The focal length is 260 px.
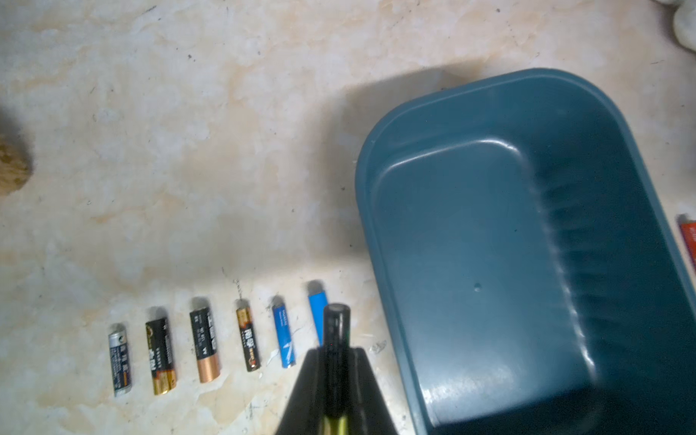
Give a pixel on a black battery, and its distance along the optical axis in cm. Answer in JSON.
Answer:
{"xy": [336, 323], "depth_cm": 8.8}

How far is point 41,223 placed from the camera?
0.203 metres

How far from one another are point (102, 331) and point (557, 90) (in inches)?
14.21

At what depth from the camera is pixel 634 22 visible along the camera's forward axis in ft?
0.774

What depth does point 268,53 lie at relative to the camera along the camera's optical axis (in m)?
0.224

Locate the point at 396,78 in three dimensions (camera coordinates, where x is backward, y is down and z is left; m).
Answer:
(-0.224, -0.115, -0.042)

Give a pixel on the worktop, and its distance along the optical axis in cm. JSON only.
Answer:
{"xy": [184, 145], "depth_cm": 21.3}

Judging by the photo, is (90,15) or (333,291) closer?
(333,291)

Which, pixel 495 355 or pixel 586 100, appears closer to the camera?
pixel 586 100

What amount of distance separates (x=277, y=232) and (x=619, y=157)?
232 mm

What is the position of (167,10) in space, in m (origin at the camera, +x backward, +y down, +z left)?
(-0.227, -0.177, 0.165)

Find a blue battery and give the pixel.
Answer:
(317, 306)

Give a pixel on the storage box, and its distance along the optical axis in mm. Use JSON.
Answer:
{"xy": [461, 243], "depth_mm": 204}

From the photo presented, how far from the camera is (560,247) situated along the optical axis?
20.3 cm

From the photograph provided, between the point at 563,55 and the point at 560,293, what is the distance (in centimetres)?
19.5

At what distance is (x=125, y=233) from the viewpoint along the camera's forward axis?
0.667 ft

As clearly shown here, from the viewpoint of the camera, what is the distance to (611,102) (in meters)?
0.153

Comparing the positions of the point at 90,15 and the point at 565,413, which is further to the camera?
the point at 90,15

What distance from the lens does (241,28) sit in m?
0.227

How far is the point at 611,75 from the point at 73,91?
1.558 feet

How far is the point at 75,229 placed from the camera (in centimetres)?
20.3
